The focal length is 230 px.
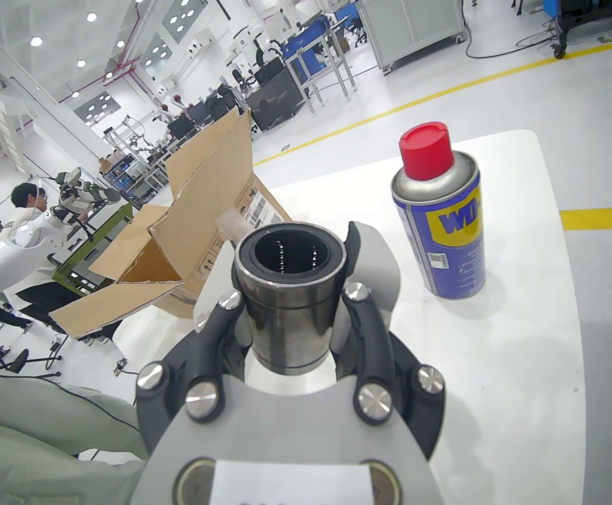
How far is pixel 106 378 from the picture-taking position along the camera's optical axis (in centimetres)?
166.7

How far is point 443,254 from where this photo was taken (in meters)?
0.20

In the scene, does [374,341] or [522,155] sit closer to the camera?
[374,341]

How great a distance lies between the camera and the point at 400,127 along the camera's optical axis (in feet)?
6.14

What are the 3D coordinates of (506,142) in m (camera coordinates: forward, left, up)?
(0.342, -0.341, 0.163)

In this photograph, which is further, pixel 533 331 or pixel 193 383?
pixel 533 331

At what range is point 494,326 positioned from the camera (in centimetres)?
21.8

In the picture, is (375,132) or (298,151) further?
(298,151)

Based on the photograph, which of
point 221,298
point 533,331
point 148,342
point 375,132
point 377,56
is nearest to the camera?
point 221,298

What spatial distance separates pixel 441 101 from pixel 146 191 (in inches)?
253.07

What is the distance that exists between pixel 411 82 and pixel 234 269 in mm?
3047

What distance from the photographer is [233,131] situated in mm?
304

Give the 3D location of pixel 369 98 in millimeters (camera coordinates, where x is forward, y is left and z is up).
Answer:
(2653, -866, 1727)

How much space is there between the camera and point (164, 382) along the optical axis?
6.6 cm

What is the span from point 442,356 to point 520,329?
3.09 inches

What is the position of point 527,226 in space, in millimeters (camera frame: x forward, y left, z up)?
(254, -279, 19)

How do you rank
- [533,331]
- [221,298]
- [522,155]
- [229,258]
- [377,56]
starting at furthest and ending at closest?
[377,56] → [522,155] → [533,331] → [229,258] → [221,298]

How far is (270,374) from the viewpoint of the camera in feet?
1.09

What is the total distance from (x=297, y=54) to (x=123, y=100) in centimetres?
566.7

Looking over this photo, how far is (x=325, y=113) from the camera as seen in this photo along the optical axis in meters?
3.17

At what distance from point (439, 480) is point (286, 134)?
388.2 cm

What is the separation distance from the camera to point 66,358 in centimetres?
234.5

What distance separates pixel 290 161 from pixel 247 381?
8.809 ft
